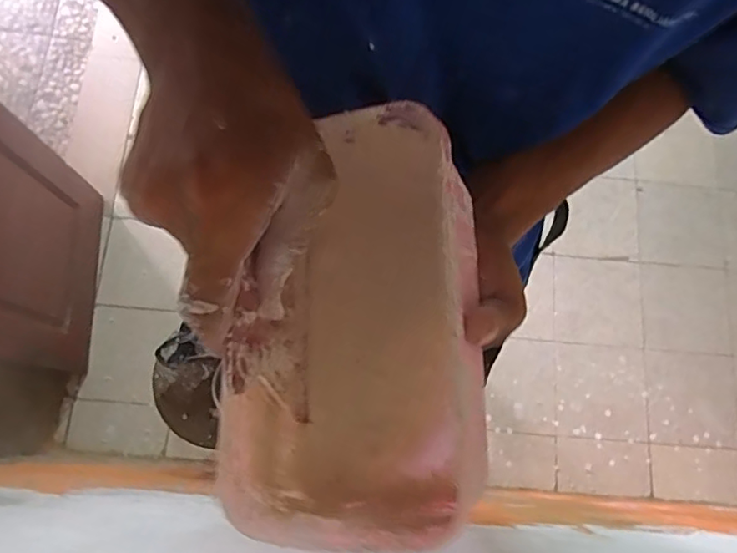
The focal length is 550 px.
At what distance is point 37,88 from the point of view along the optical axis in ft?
6.735

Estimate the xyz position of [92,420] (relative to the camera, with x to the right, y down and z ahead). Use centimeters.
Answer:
(-84.7, 44.1, 166.3)

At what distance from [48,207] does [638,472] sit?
6.323 feet

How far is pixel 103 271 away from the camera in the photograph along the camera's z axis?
1760 millimetres

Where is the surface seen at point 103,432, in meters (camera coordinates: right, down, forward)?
(-0.810, 0.477, 1.661)

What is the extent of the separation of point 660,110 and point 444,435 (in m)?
0.261

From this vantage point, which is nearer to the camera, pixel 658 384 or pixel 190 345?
pixel 190 345

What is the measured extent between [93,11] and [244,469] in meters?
2.287

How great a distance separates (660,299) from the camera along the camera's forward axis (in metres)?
1.820

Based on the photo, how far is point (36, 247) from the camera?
1.528 meters

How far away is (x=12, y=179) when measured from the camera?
1453mm

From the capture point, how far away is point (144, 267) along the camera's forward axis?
72.33 inches

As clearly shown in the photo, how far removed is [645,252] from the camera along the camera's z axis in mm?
1904

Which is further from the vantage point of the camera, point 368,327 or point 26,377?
point 26,377

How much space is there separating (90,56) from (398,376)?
216.3cm

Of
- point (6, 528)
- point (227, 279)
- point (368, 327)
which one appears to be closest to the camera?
point (227, 279)

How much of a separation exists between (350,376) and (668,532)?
985 mm

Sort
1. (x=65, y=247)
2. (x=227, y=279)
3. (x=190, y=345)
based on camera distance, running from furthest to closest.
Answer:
1. (x=65, y=247)
2. (x=190, y=345)
3. (x=227, y=279)

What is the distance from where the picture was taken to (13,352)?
1.425 meters

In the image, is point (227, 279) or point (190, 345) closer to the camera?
point (227, 279)

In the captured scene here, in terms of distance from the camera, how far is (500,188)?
332 millimetres

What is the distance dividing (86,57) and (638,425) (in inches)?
91.00

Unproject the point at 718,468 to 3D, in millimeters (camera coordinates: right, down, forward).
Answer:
(1080, 592, 1676)
